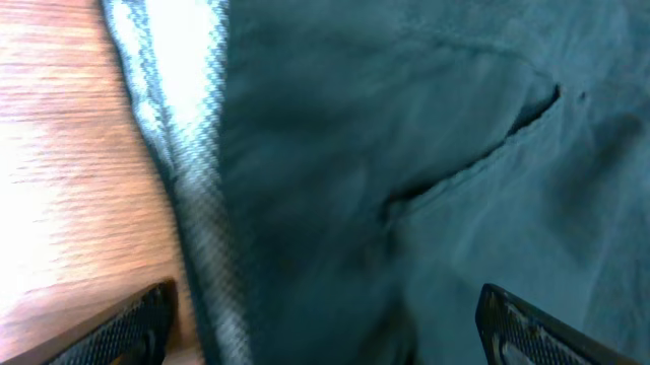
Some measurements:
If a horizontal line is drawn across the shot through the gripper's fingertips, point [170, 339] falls below it.
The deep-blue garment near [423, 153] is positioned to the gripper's right.
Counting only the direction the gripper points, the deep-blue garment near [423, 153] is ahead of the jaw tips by 7.7 cm.
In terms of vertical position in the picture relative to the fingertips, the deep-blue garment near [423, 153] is further up.
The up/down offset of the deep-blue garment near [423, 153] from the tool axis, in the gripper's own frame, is 1.6 cm up.
